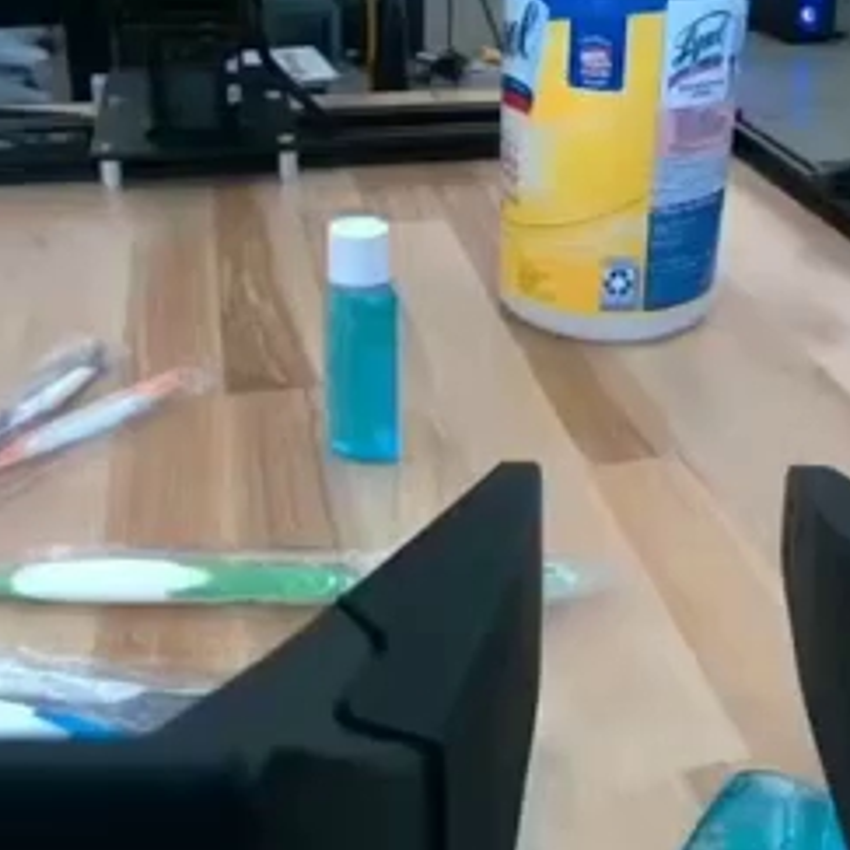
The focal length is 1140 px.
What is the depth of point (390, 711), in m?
0.062
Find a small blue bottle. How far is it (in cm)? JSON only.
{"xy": [365, 306], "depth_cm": 41.3}
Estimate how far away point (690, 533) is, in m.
0.406
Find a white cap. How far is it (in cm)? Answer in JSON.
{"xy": [358, 229], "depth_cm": 41.4}
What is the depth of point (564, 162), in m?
0.500
